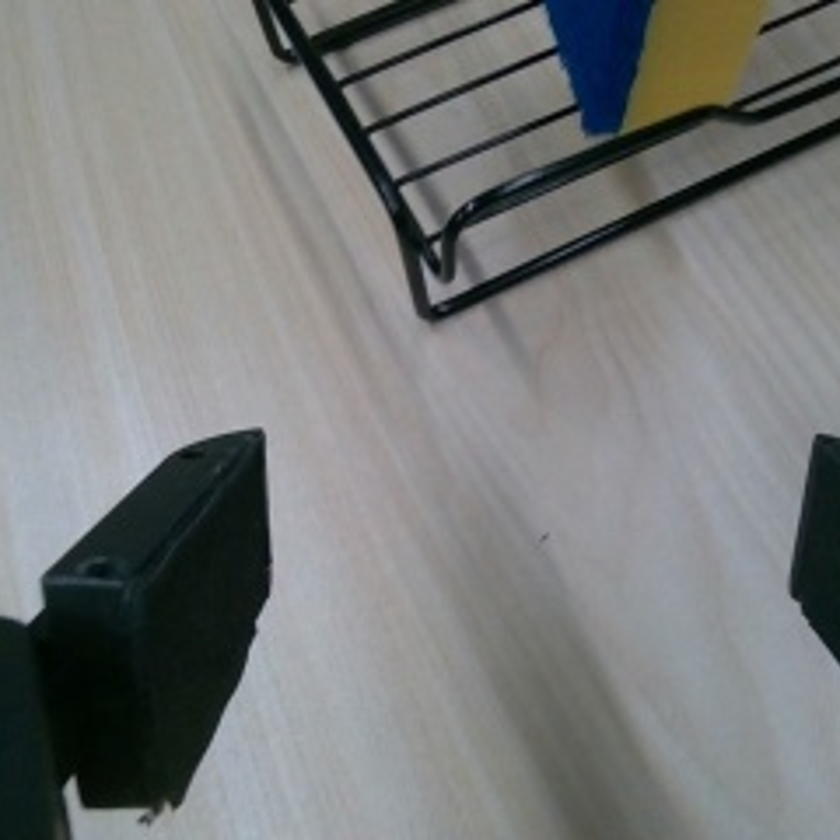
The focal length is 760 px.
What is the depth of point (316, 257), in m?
0.210
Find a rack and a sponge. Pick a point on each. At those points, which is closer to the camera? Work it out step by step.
Rack: at (827, 96), depth ≈ 21.9 cm
Sponge: at (656, 54), depth ≈ 15.7 cm
Compare the depths: 15.7 < 21.9
Closer: sponge
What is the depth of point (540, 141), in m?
0.221
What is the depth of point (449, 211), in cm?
21.2
